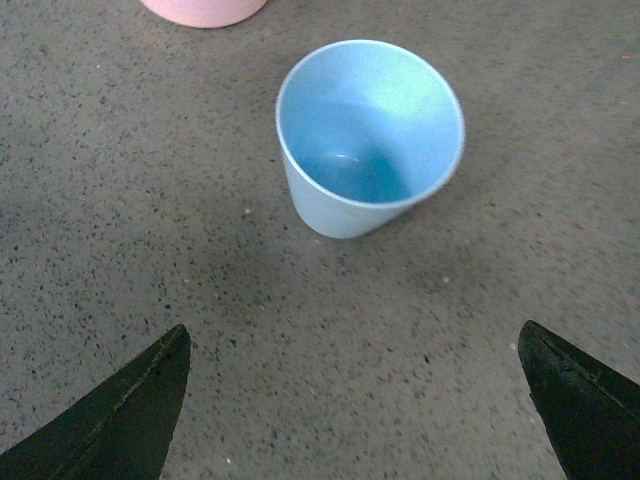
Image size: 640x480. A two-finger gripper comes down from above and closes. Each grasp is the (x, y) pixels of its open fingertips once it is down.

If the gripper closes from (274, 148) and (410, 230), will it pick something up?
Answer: Yes

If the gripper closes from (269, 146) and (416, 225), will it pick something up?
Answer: Yes

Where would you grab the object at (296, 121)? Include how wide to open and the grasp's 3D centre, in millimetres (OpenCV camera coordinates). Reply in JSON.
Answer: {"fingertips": [[268, 158], [414, 221]], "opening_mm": 90, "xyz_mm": [12, -31, 225]}

